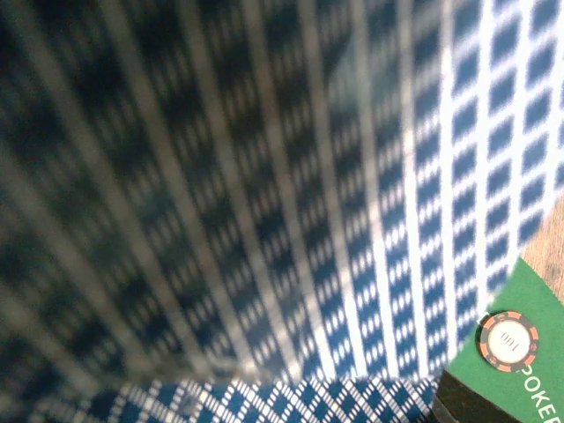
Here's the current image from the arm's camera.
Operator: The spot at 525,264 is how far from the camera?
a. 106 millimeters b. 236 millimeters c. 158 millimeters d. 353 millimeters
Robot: b. 236 millimeters
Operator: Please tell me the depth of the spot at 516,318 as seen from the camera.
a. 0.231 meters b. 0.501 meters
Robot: a. 0.231 meters
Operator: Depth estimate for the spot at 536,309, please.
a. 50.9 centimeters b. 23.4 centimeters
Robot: b. 23.4 centimeters
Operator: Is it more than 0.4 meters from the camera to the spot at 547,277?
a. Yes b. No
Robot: b. No
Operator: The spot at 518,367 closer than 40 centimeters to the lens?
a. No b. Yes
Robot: b. Yes
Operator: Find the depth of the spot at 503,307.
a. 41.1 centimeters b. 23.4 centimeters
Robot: b. 23.4 centimeters
